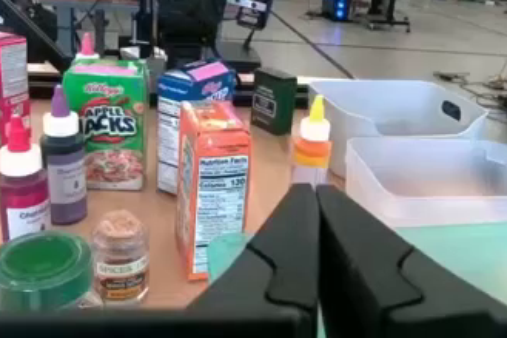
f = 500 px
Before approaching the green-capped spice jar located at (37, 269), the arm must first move 4.4in left and 3.2in down.
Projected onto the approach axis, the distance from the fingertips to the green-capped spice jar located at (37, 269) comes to 3.3in.
